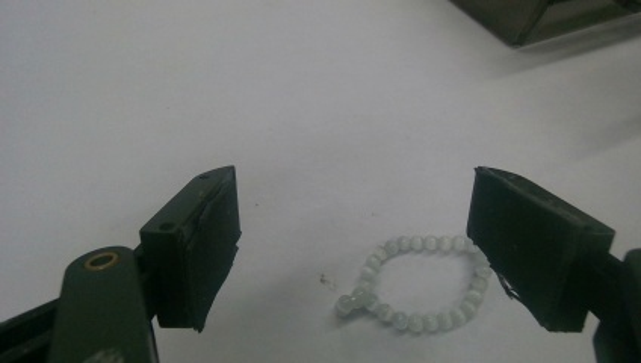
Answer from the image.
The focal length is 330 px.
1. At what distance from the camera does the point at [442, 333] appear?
122 mm
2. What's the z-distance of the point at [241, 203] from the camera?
150 mm
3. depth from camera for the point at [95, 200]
148 mm
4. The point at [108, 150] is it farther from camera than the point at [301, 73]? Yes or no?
no
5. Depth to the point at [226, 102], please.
189 mm
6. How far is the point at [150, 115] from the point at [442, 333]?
177 mm
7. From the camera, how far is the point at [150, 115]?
180 mm
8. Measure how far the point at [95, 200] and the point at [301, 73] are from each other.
132 mm
